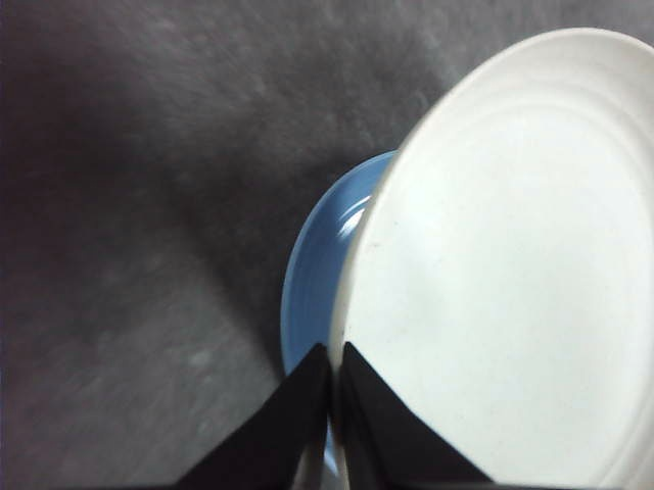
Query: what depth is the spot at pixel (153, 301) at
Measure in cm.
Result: Roughly 22.1 cm.
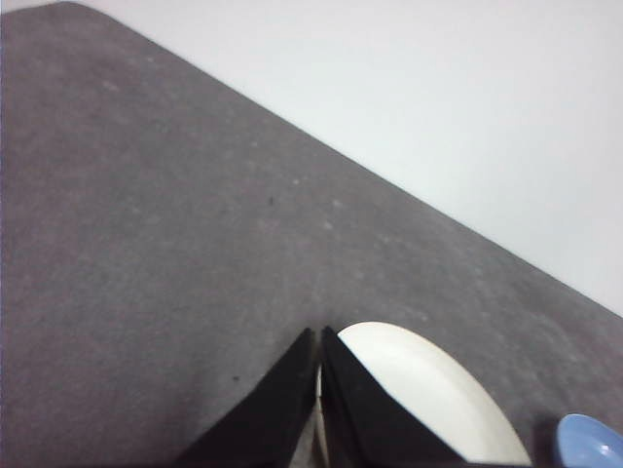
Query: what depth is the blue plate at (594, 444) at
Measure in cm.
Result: Roughly 47.0 cm.
